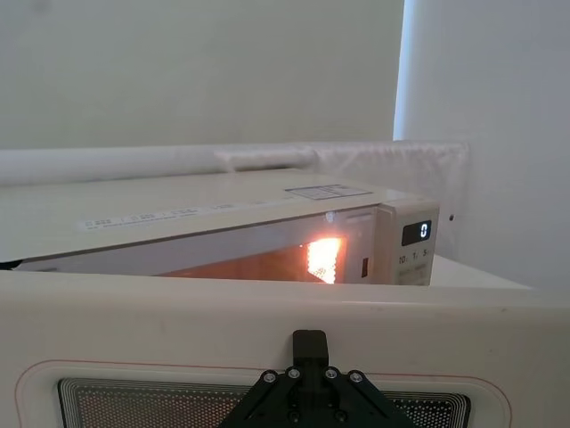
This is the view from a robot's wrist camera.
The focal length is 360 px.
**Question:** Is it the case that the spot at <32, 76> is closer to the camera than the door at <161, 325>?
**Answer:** nope

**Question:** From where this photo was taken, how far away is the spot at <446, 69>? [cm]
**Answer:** 96.9 centimetres

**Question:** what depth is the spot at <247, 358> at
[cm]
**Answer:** 16.8 centimetres

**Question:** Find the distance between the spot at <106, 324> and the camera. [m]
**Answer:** 0.164 metres

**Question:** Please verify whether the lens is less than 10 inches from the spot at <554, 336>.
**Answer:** yep

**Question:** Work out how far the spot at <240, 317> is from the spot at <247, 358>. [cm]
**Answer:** 2.0 centimetres

